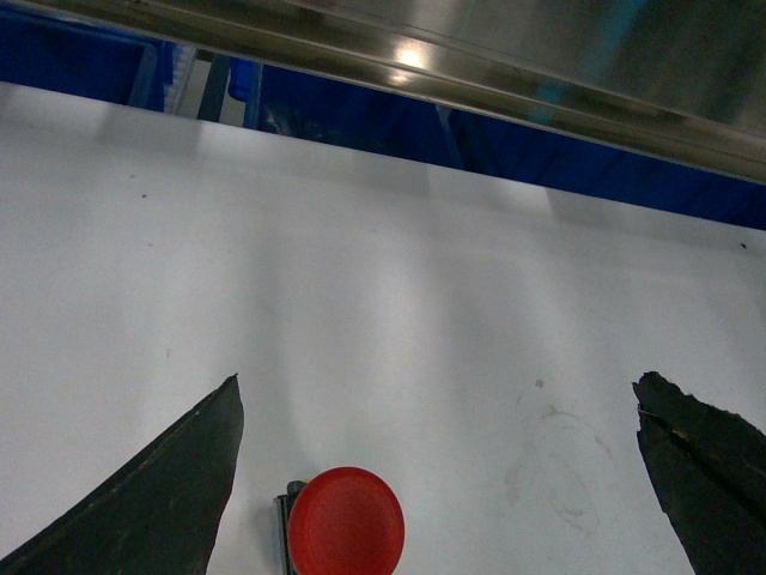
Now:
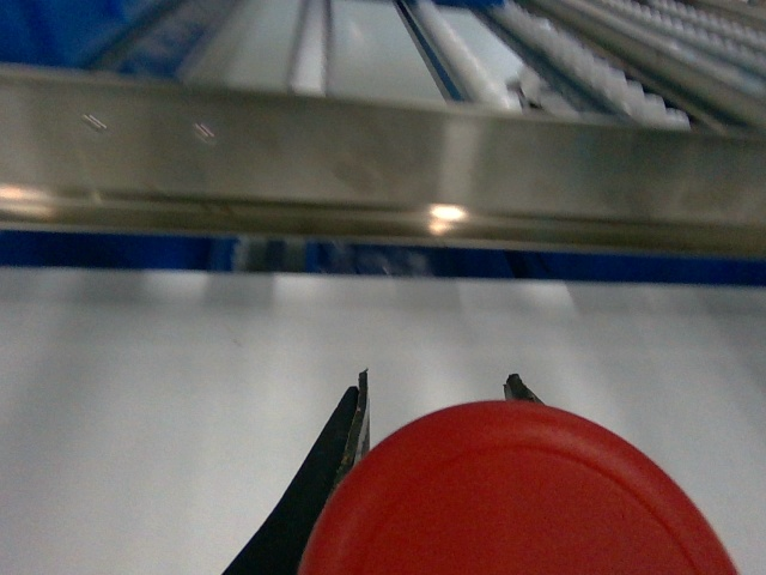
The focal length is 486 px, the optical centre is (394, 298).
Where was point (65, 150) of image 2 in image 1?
out of view
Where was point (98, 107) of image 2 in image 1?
out of view
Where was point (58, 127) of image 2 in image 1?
out of view
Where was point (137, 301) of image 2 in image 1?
[2, 122]
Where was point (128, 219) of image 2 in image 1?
out of view
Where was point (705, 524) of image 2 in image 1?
on the gripper
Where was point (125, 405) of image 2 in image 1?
out of view
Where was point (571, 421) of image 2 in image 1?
on the gripper
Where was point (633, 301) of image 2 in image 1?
[612, 216]
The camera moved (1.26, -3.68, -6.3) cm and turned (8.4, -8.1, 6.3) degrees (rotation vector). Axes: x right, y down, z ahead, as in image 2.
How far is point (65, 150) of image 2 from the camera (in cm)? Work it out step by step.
Match in image 1: out of view, so can't triangulate
Depth ≈ 27.0 cm
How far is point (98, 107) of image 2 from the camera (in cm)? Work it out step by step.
Match in image 1: out of view, so can't triangulate
Depth ≈ 25.8 cm
